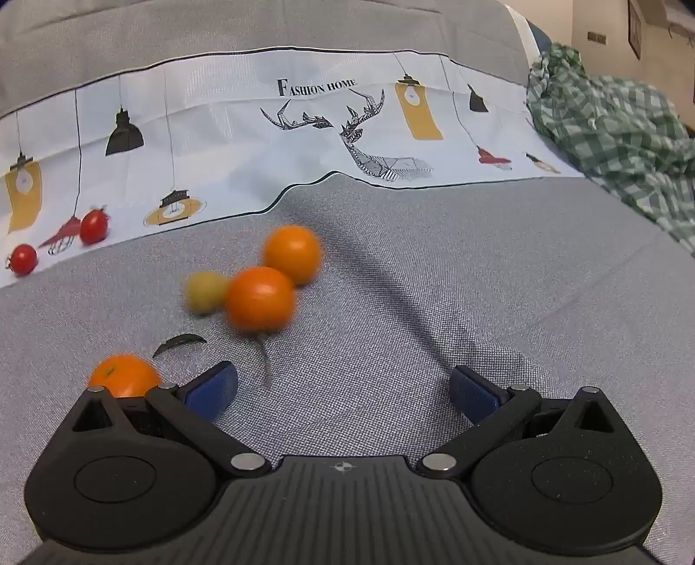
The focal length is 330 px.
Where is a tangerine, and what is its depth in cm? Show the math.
Pixel: (293, 248)
Edges: (269, 236), (319, 267)
Size in the image = √((319 - 269)² + (267 - 236)²) = 59 px
Actual size ≈ 3.4 cm
Depth = focal length · actual size / size in the image = 330 · 3.4 / 59 = 19.0 cm
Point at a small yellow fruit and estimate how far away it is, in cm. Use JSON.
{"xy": [206, 287], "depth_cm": 17.3}
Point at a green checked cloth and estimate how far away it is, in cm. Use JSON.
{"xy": [592, 128], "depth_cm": 47.3}
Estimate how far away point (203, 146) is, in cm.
36.3
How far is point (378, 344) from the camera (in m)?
0.161
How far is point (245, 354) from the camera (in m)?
0.156
